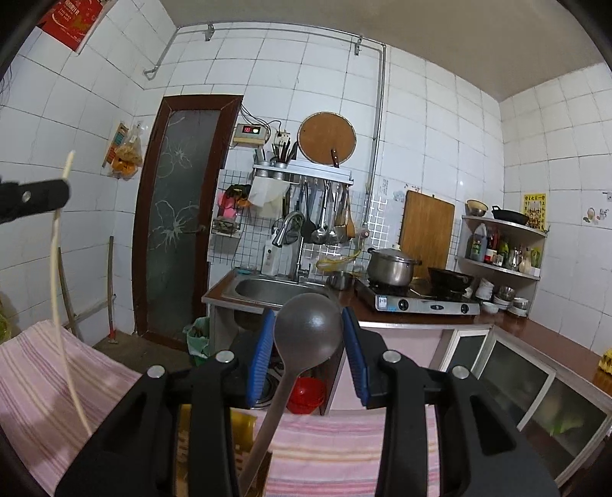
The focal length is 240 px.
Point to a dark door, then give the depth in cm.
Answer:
(180, 214), 138.0 cm

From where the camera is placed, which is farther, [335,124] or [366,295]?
[335,124]

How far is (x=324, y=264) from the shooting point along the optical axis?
139.8 cm

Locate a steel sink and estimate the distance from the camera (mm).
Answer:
[275,291], 1128 mm

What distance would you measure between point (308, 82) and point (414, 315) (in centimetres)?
157.2

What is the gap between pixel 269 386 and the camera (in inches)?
42.57

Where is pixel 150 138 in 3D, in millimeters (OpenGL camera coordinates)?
(-1115, 805, -1265)

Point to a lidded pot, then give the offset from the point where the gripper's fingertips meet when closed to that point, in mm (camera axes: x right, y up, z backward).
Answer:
(391, 266), offset (406, -37, -954)

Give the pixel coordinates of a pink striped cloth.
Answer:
(34, 382)

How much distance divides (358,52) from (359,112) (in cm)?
57.3

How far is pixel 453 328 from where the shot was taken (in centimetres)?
97.1

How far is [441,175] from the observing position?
1.453 m

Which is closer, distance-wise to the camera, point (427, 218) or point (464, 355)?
point (464, 355)

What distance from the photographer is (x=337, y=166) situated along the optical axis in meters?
1.378

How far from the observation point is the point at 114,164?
1132 mm

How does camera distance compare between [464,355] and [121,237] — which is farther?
[121,237]

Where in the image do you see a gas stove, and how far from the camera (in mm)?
(421, 302), 1014 mm

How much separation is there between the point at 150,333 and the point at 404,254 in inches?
73.52

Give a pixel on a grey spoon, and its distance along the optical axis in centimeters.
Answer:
(308, 333), 10.8 centimeters

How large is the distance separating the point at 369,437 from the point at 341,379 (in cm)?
72.0

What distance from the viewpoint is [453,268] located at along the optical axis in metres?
1.548

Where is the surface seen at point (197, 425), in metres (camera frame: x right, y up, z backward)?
(-0.030, -0.047, -0.045)

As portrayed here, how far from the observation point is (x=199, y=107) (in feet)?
4.173
